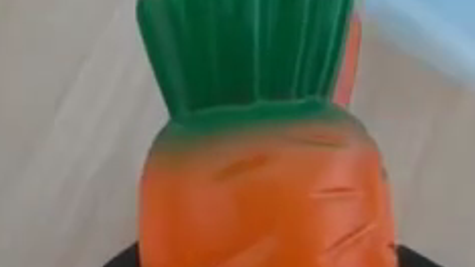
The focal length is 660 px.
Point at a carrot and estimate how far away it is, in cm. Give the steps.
Pixel: (267, 249)
Edges: (140, 244), (393, 242)
Size in the image = sqrt((393 - 140)^2 + (244 - 242)^2) = 253 px
True size: about 3.5 cm
Distance from the camera = focal length * true size / size in the image = 660 * 3.5 / 253 = 9.1 cm
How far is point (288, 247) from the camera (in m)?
0.085
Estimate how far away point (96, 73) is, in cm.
16.7
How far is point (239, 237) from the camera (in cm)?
8.6
